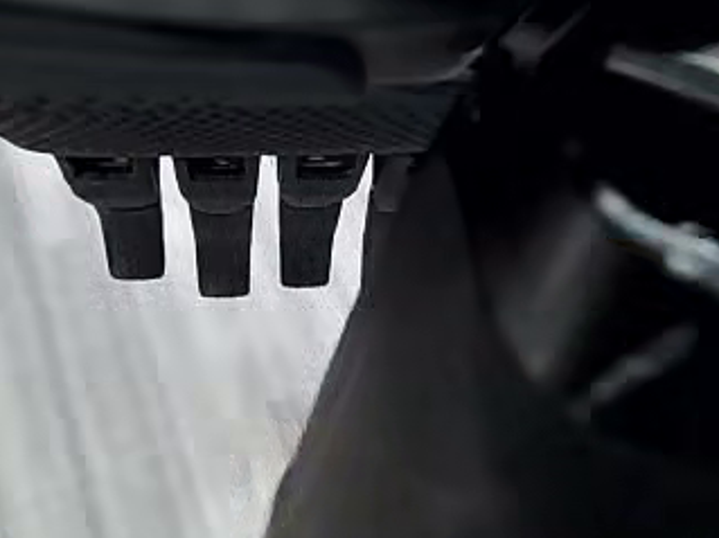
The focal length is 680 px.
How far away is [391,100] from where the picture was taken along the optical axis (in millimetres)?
72

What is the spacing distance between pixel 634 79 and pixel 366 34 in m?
0.022

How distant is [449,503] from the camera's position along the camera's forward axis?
7.5 centimetres

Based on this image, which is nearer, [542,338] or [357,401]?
[542,338]

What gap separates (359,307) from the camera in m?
0.090

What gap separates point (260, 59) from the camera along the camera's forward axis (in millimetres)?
64

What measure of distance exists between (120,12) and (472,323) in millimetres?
43

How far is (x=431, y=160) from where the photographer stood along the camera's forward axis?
73mm

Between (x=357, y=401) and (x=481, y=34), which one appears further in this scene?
(x=357, y=401)

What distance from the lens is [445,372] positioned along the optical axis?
0.071 m

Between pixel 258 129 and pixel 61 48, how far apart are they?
0.027m

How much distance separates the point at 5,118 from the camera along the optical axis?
7.6 centimetres

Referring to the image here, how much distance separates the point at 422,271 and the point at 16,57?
0.046 meters

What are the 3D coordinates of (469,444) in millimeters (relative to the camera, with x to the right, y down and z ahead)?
(10, 17, 71)

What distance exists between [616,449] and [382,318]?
0.090 feet

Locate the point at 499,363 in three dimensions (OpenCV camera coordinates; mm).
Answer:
(12, 9, 65)

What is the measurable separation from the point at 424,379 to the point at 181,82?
0.130 feet

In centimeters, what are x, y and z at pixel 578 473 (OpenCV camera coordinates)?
(1.9, 1.8, 6.6)

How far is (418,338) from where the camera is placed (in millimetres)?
74

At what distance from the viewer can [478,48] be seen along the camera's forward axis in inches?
2.47
